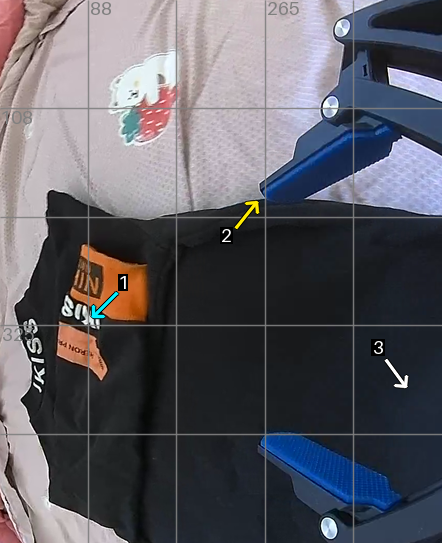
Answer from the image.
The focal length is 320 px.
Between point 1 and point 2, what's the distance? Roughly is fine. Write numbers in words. Seventeen centimetres
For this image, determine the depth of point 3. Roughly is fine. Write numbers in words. Fifteen centimetres
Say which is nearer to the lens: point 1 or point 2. Point 2
